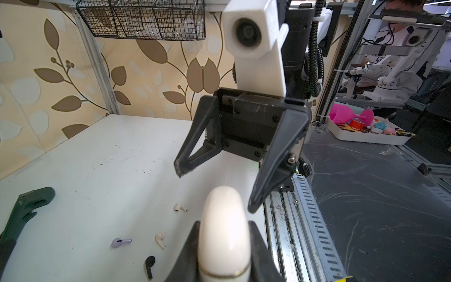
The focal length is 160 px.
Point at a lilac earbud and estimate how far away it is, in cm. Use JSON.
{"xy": [118, 241], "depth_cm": 29.9}
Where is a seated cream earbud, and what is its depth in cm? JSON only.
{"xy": [160, 236], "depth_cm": 31.3}
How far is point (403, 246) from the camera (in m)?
0.314
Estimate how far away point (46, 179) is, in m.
0.431
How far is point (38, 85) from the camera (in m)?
0.516
